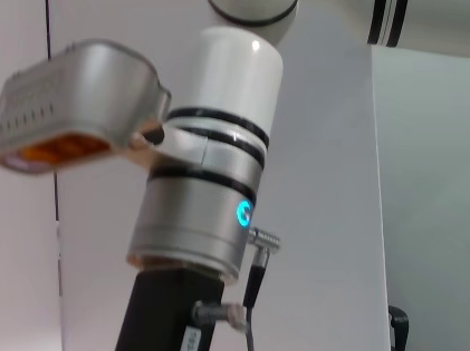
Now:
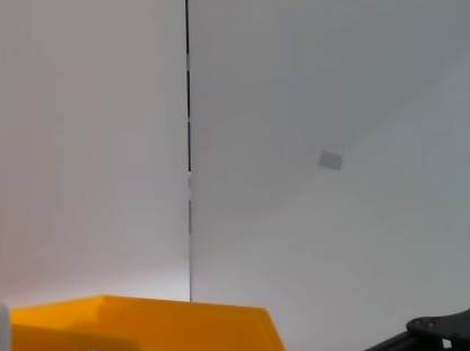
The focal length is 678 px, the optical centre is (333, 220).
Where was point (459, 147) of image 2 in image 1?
[344, 189]
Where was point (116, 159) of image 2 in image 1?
out of view
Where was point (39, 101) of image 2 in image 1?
out of view
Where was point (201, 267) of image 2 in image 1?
[75, 332]
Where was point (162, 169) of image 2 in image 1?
[24, 228]
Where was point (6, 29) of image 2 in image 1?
out of view
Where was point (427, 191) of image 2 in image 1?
[315, 235]
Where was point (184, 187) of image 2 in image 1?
[52, 245]
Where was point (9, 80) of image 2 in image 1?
out of view
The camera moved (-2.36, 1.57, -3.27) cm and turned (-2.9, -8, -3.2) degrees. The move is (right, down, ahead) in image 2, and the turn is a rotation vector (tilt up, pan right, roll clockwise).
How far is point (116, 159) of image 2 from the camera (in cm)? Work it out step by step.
In image 1: out of view, so can't triangulate
Estimated depth ≈ 76.8 cm
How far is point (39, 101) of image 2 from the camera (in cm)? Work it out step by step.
In image 1: out of view, so can't triangulate
Estimated depth ≈ 65.5 cm
